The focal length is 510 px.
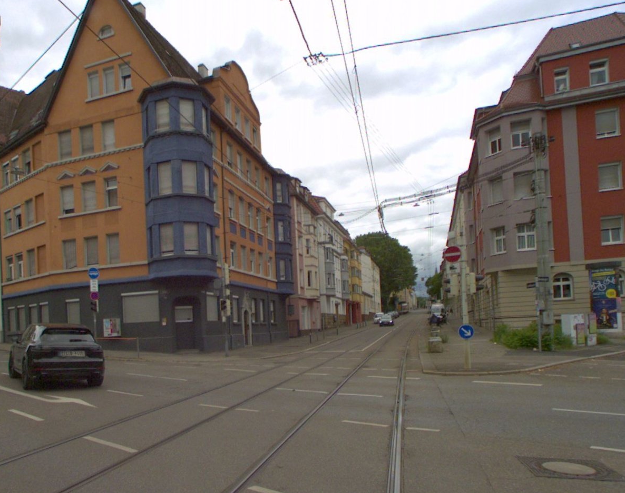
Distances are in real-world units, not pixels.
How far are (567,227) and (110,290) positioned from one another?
1132 inches

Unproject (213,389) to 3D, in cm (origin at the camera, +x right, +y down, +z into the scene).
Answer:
(-250, 350, 1220)

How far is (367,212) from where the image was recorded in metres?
23.3

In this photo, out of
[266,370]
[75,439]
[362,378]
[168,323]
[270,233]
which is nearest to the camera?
[75,439]

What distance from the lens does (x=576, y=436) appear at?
7126 millimetres

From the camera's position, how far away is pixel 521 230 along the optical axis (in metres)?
36.9

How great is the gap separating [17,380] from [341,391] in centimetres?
916

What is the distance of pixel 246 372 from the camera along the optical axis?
55.2 ft

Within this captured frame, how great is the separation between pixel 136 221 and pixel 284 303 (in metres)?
19.8

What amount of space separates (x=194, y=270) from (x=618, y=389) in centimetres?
1963

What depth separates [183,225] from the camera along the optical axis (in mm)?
27005

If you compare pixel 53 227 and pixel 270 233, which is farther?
pixel 270 233

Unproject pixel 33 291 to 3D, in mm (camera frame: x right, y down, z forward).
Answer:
(-18089, 2664, 30295)

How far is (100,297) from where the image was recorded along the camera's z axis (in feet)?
92.7

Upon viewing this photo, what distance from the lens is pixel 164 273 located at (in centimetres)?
2652

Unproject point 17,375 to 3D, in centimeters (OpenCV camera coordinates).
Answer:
(-848, 355, 1303)

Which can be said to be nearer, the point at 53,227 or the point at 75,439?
the point at 75,439

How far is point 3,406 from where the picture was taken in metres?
8.97

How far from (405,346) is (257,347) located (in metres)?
9.32

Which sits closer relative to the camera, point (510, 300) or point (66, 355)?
point (66, 355)

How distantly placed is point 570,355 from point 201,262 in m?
17.0

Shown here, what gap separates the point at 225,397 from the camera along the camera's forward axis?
1081 centimetres

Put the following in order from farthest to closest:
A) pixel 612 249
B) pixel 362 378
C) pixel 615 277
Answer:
pixel 612 249, pixel 615 277, pixel 362 378
